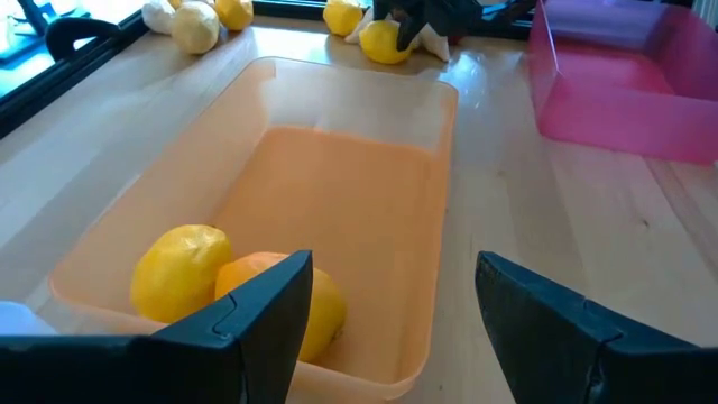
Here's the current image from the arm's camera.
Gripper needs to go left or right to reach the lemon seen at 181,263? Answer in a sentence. Compared with the jaws, the lemon seen at 181,263 is off to the left.
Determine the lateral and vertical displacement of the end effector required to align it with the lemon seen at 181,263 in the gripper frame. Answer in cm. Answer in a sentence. Aligning the claw with the lemon seen at 181,263 in the gripper's own frame takes 10.9cm to the left and 4.1cm down.
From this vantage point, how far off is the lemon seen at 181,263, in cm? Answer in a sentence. From the viewpoint of this photo, the lemon seen at 181,263 is 19.7cm away.
